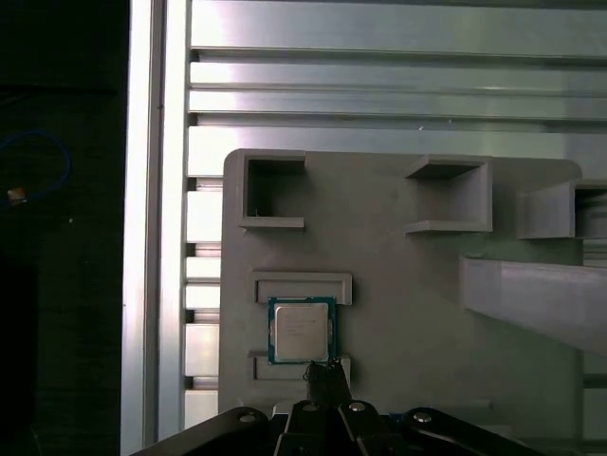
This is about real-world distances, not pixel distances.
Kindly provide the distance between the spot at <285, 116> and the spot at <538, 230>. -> 161 mm
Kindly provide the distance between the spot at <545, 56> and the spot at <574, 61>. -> 20 mm
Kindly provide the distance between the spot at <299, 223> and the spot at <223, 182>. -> 68 mm
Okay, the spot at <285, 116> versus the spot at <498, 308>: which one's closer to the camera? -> the spot at <498, 308>
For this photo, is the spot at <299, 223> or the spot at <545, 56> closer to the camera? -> the spot at <299, 223>
